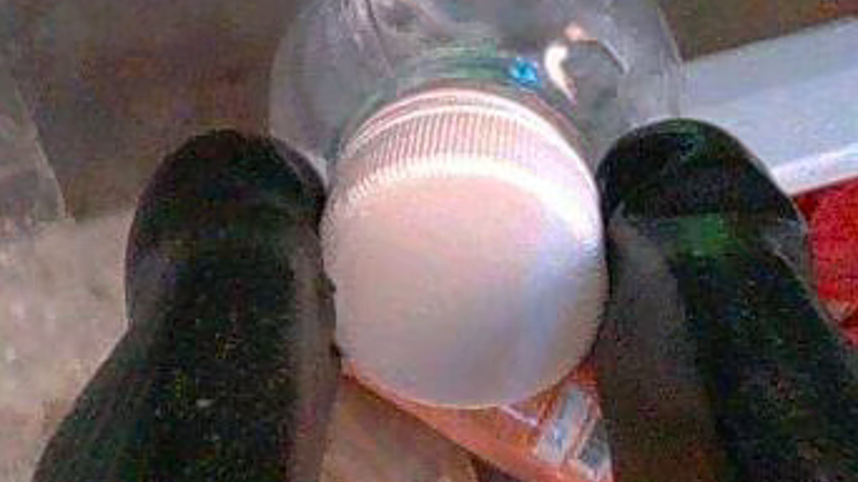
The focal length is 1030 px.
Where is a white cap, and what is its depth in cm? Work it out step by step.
Pixel: (462, 234)
Endpoints: (465, 89), (465, 405)
Span in pixels = 405 - 89 = 316 px
Real span: about 2.9 cm
Depth = focal length * real span / span in pixels = 1030 * 2.9 / 316 = 9.5 cm
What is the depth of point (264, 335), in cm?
6.9
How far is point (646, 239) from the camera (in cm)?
8.3
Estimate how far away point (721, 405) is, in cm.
6.5
